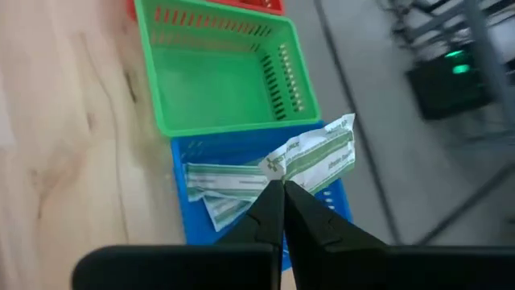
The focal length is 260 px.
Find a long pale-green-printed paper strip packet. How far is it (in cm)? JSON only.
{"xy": [315, 157], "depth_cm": 13.3}
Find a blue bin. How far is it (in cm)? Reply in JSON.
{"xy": [233, 148], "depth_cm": 23.9}
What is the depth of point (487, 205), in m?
2.609
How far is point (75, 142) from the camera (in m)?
0.192
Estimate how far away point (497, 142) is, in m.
2.454
